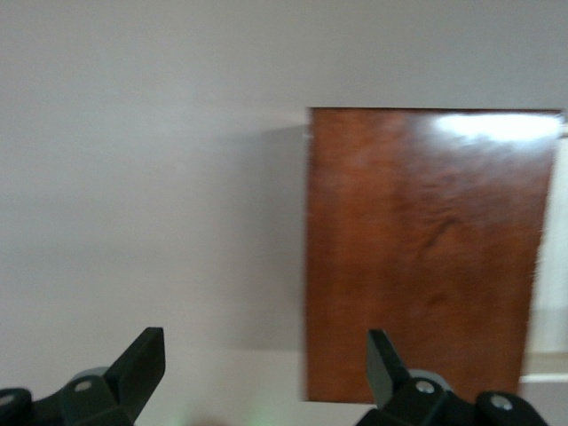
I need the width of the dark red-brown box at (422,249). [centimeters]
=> Around 25.0 cm across.
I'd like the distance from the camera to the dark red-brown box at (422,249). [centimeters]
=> The dark red-brown box at (422,249) sits about 37.5 cm away.
